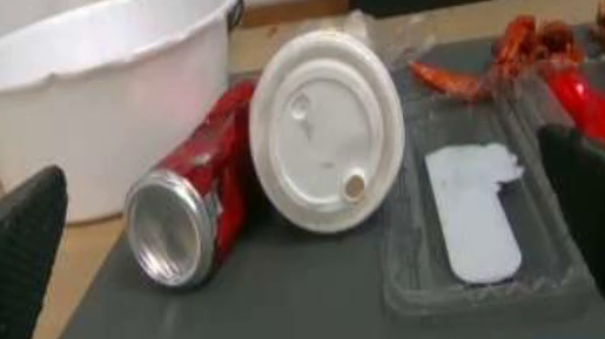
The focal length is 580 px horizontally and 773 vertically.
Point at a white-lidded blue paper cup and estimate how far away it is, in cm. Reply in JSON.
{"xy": [324, 128], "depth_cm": 33.0}
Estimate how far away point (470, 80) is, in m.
0.474
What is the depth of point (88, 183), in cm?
40.5
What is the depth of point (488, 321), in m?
0.264
